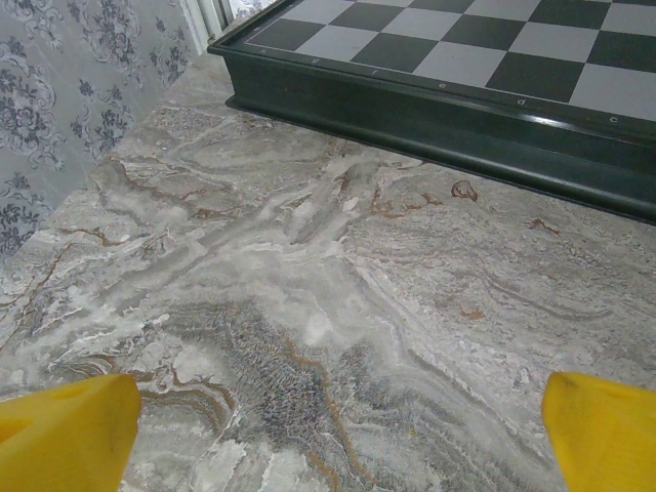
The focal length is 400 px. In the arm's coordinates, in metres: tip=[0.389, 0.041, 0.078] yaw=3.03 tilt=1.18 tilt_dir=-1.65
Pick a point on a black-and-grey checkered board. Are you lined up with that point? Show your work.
Black-and-grey checkered board: at (579, 53)
Where the gripper would land, going straight down: (353, 464)
Offset right in the picture ≈ 0.129 m
Offset up in the picture ≈ 0.185 m
Picture right, in the arm's axes = (cos(yaw), sin(yaw)) = (cos(3.03), sin(3.03)) = (-0.994, 0.111)
Picture up, in the arm's axes = (-sin(yaw), cos(yaw)) = (-0.111, -0.994)
Move = offset right · picture right + offset up · picture up = 0.129 · (-0.994, 0.111) + 0.185 · (-0.111, -0.994) = (-0.149, -0.170) m
Goal = tip + move = (0.389, 0.041) + (-0.149, -0.170) = (0.240, -0.129) m
Distance to move = √((-0.149)² + (-0.170)²) = 0.226 m
Lined up (within 0.02 m)? 0.226 ≥ 0.02, so no
